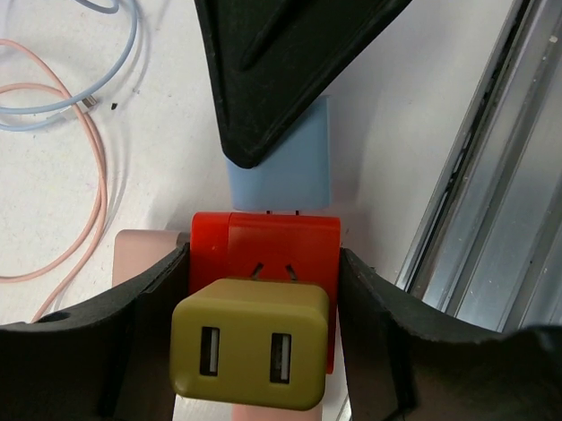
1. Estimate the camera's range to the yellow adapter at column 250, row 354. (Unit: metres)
0.089 m
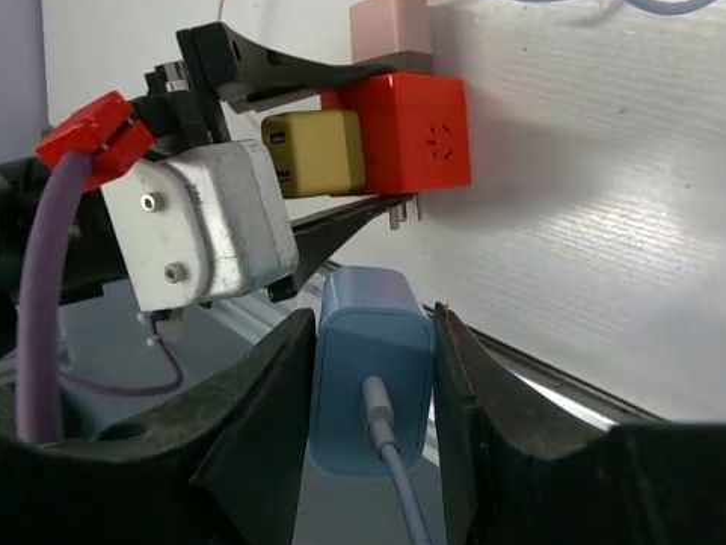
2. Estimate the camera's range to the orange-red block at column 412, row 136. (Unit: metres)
0.290 m
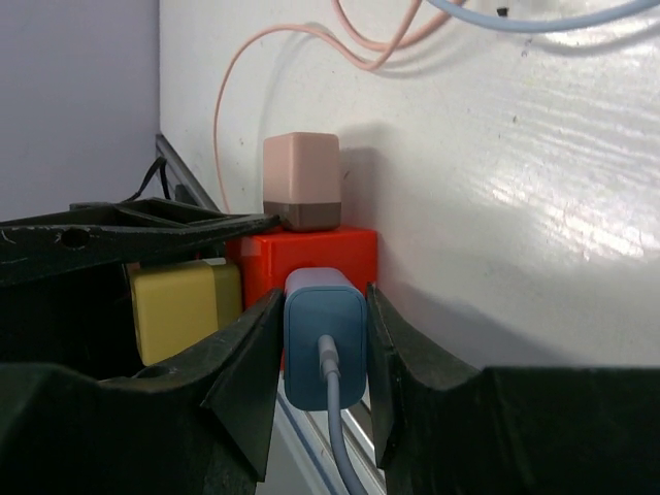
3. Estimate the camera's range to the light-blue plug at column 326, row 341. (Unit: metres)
0.128 m
